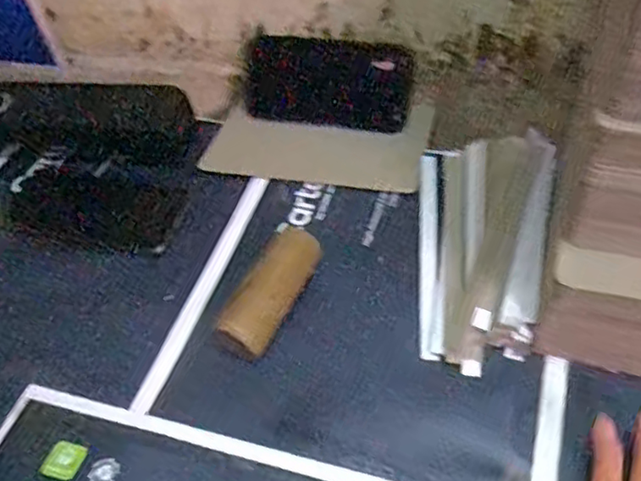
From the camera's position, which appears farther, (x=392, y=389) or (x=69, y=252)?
(x=69, y=252)

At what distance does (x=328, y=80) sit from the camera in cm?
65.9

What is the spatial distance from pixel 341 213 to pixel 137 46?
1.045 ft

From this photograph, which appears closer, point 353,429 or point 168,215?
point 353,429

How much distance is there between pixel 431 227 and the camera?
0.538 metres

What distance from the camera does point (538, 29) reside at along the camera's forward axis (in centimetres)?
56.9

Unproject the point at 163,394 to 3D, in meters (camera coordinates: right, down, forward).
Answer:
(-0.117, 0.115, 0.473)

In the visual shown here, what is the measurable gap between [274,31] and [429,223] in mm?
259

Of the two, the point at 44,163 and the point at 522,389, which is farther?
the point at 44,163

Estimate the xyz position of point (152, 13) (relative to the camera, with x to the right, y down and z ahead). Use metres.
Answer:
(-0.174, -0.236, 0.658)

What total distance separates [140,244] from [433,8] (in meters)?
0.366

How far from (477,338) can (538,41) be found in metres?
0.294

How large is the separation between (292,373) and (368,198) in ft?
0.605

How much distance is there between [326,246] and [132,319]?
0.237 meters

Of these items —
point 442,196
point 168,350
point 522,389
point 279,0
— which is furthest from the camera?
point 279,0

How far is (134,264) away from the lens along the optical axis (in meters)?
0.638

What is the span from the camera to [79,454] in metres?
0.442

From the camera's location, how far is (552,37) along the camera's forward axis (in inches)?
22.29

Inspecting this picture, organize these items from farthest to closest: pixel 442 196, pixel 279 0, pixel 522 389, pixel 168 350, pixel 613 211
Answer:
pixel 279 0 → pixel 442 196 → pixel 168 350 → pixel 522 389 → pixel 613 211

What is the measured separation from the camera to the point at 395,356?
18.47 inches

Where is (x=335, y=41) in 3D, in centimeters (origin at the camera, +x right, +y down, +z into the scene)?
(1.5, -19.9, 62.7)

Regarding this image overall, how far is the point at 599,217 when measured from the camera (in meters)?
0.370

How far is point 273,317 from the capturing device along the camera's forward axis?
1.588ft
